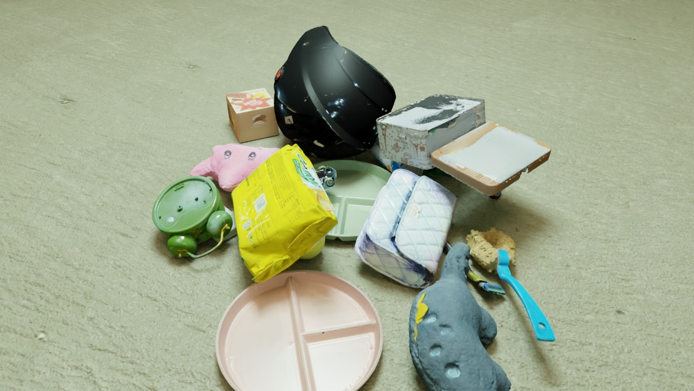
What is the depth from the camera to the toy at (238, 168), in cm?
95.8
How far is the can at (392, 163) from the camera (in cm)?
100.3
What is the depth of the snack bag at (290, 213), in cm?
80.1
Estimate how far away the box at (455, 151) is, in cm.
88.0
